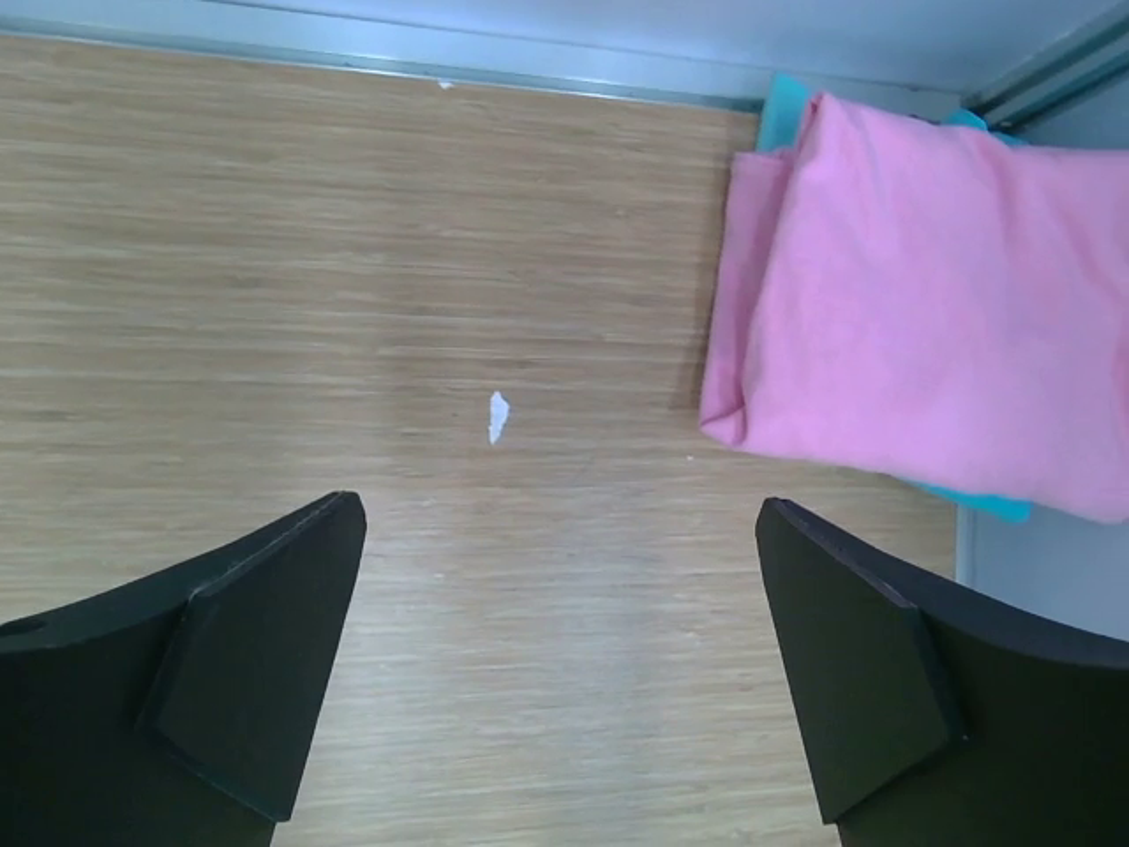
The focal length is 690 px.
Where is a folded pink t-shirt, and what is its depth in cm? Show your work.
Position in the image: (918, 300)
Edges: (904, 476), (971, 129)
Size in pixels = √((971 - 904)² + (476 - 129)²) = 353 px
Physical size ≈ 18.6 cm
Depth = focal length × physical size / size in pixels = 690 × 18.6 / 353 = 36.4 cm
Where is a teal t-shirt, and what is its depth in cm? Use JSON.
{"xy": [789, 97], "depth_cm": 40.8}
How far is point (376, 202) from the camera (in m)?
0.380
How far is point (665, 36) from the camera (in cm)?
41.0
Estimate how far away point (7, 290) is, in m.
0.346
